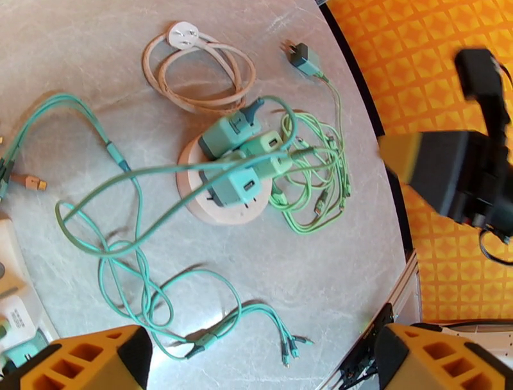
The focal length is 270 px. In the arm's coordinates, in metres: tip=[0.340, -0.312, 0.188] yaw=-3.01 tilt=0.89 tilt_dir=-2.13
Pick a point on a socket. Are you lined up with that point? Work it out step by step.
Socket: at (202, 208)
Going straight down, the gripper lands at: (143, 283)
Error right in the image ≈ 0.047 m
Error up in the image ≈ 0.070 m
Image right, in the arm's axes = (cos(yaw), sin(yaw)) = (cos(-3.01), sin(-3.01)) = (-0.991, -0.131)
Image up, in the arm's axes = (-sin(yaw), cos(yaw)) = (0.131, -0.991)
Move = error right × image right + error up × image up = 0.047 × (-0.991, -0.131) + 0.070 × (0.131, -0.991) = (-0.037, -0.076) m
Target = tip + move = (0.340, -0.312) + (-0.037, -0.076) = (0.303, -0.388) m
Distance to move = √((-0.037)² + (-0.076)²) = 0.085 m
Lined up (within 0.02 m)? 0.085 ≥ 0.02, so no
